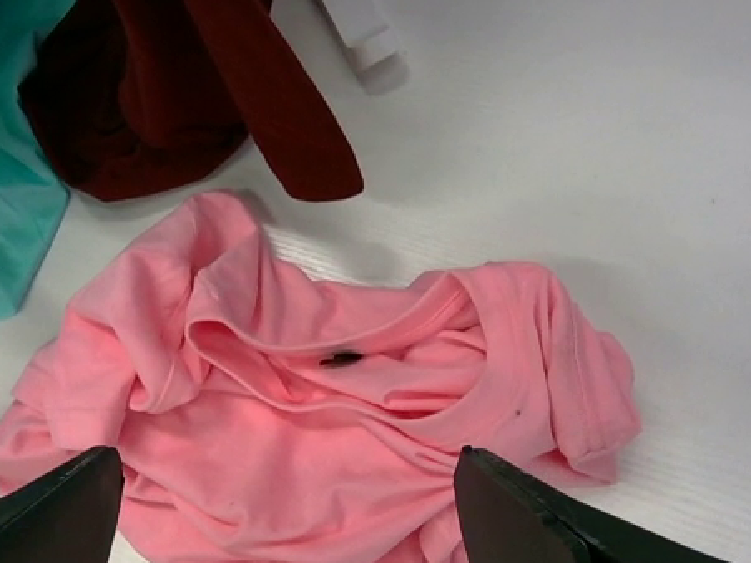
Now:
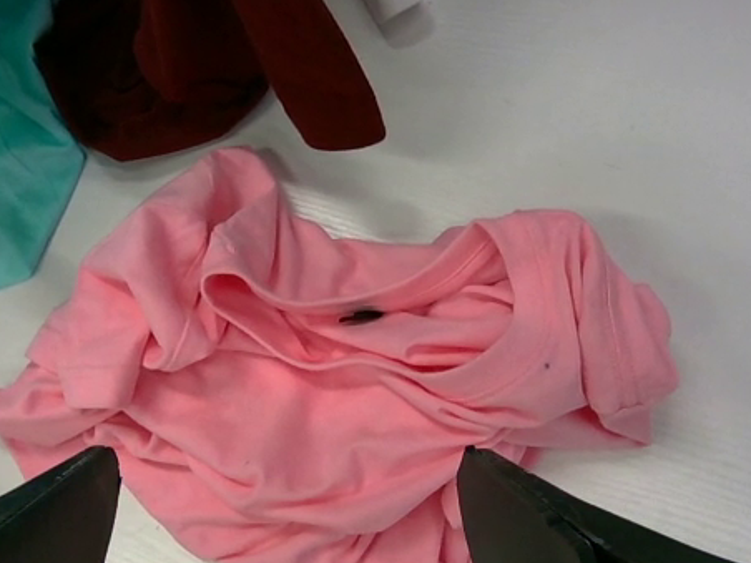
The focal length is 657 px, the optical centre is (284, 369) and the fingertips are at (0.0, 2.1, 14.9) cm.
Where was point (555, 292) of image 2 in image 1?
[525, 342]
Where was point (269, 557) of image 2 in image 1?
out of view
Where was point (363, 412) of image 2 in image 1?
[343, 453]
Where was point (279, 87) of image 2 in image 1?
[259, 139]
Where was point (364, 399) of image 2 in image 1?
[345, 440]
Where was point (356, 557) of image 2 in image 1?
out of view
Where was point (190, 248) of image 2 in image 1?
[174, 291]
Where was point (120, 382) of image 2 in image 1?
[107, 424]
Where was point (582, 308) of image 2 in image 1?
[550, 357]
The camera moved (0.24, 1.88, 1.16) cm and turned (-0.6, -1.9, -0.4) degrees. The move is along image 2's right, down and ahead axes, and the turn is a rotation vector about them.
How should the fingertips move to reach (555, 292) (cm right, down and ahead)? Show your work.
Match in image 1: (525, 342)
Lens distortion: small
With the camera's turn undone = (525, 342) rotated by (0.6, 1.9, 0.4) degrees = (550, 336)
Disparity in y = 336 - 292 = 44 px
Pixels from centre = 336 - 369 = -33 px
Depth = (focal length · move down - pixels from centre · move ahead) / disparity = (657 · 1.88 - (-33) · 1.16) / 44 = (1235.16 - (-38.28)) / 44 = 1273.44 / 44 = 28.9 cm
Right of the camera = (x - centre x) · depth / focal length = (555 - 284) · 28.9 / 657 = 11.9 cm
Down from the camera = (y - centre y) · depth / focal length = (292 - 369) · 28.9 / 657 = -3.4 cm
Offset = (right, down, depth) - fingertips = (11.9, -3.4, 28.9) - (0.0, 2.1, 14.9) = (11.9, -5.5, 14.0) cm
If I closed now, would that point be between the fingertips? no
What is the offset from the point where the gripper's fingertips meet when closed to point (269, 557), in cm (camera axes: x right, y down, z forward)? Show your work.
Match in image 1: out of view, so can't triangulate
Estimated depth ≈ 34.9 cm
Right of the camera = (x - centre x) · depth / focal length = (269 - 284) · 34.9 / 657 = -0.8 cm
Down from the camera = (y - centre y) · depth / focal length = (557 - 369) · 34.9 / 657 = 10.0 cm
Offset = (right, down, depth) - fingertips = (-0.8, 10.0, 34.9) - (0.0, 2.1, 14.9) = (-0.8, 7.9, 20.0) cm
If I closed now, would that point be between the fingertips? no
